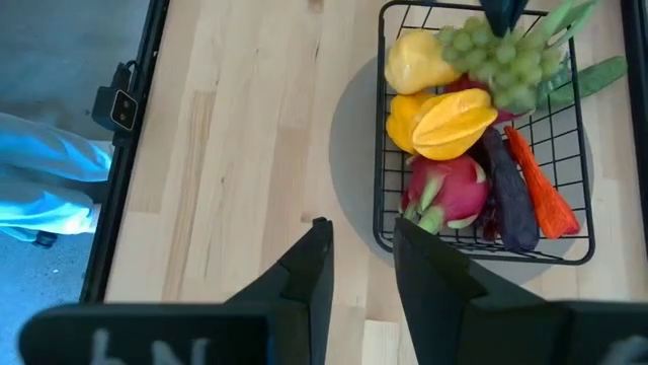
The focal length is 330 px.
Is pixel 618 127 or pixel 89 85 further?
pixel 89 85

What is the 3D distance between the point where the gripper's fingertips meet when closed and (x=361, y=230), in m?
0.34

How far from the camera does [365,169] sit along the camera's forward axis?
45.7cm

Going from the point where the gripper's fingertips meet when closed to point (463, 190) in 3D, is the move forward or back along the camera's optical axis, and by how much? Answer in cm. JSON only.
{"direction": "forward", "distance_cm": 24.9}

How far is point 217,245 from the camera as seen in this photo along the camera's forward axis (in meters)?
0.42

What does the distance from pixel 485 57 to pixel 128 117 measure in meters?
0.44

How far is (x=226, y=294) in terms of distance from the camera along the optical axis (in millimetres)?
413

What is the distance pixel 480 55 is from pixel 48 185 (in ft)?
4.16

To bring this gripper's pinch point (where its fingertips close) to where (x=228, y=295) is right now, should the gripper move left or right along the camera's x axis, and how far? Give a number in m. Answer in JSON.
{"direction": "left", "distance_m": 0.127}

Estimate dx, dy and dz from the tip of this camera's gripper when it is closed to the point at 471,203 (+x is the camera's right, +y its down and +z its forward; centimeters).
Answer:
(15.7, 0.6, 25.4)

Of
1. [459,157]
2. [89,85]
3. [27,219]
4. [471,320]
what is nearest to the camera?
[471,320]

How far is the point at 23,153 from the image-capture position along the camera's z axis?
91.2 centimetres

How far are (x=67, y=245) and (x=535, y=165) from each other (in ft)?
4.74

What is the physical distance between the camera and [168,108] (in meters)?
0.46

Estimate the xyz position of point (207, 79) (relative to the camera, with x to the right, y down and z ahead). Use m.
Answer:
(-0.165, -0.148, 0.474)

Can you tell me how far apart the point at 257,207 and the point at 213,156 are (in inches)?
3.72

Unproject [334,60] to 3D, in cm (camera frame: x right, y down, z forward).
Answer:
(2.1, -18.1, 49.0)

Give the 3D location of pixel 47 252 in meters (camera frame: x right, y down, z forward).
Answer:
(-0.988, 0.260, 1.170)

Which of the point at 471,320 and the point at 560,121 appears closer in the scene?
the point at 471,320

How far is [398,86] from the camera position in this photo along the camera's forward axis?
408 mm

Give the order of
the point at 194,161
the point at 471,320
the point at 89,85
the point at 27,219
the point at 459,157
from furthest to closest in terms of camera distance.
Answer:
the point at 89,85 > the point at 27,219 > the point at 194,161 > the point at 459,157 > the point at 471,320

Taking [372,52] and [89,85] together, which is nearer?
[372,52]

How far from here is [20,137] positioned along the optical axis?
0.89 meters

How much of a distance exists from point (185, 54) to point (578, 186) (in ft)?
1.98

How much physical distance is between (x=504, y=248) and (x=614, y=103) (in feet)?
1.09

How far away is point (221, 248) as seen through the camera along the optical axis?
1.392 feet

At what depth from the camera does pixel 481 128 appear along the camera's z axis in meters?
0.35
